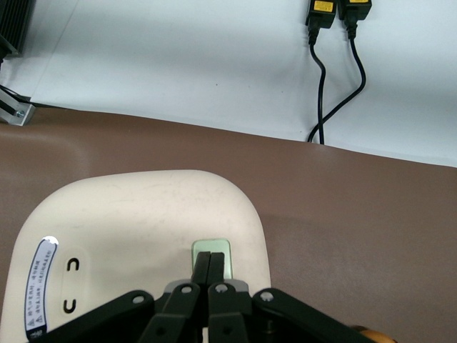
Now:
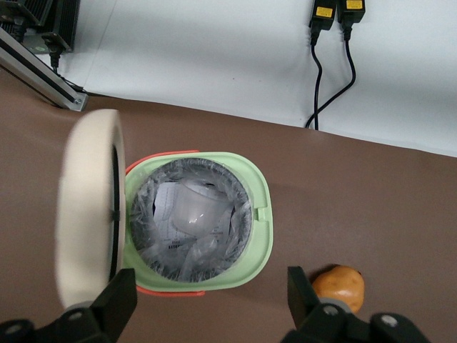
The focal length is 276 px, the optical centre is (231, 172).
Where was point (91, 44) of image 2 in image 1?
[45, 47]
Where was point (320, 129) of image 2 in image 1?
[326, 143]
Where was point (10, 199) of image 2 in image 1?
out of view
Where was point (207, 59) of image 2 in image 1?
[184, 63]
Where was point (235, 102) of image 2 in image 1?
[218, 112]
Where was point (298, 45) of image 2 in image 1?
[293, 45]
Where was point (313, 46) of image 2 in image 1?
[312, 46]
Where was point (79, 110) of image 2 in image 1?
[21, 124]
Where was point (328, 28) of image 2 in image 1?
[329, 26]
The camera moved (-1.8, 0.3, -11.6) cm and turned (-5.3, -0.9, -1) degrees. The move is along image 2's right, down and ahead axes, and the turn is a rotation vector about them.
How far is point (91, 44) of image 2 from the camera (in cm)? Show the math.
In image 1: (45, 47)
Lens distortion: small
Without the rotation = (45, 47) rotated by (5.3, 0.9, 1) degrees = (45, 13)
Parallax in x = 45 − 91 = -46 px
Pixels from centre = 45 − 231 = -186 px
Depth = (focal length × move right − pixels from centre × move ahead) / parallax = (276 × (-1.8) − (-186) × (-11.6)) / (-46) = (-496.8 − 2157.6) / (-46) = -2654.4 / (-46) = 57.7 cm
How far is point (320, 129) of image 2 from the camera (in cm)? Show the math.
In image 1: (326, 143)
Lens distortion: small
Without the rotation = (326, 143) rotated by (5.3, 0.9, 1) degrees = (333, 118)
Parallax in x = 333 − 320 = 13 px
Pixels from centre = 333 − 231 = 102 px
Depth = (focal length × move right − pixels from centre × move ahead) / parallax = (276 × (-1.8) − 102 × (-11.6)) / 13 = (-496.8 − (-1183.2)) / 13 = 686.4 / 13 = 52.8 cm
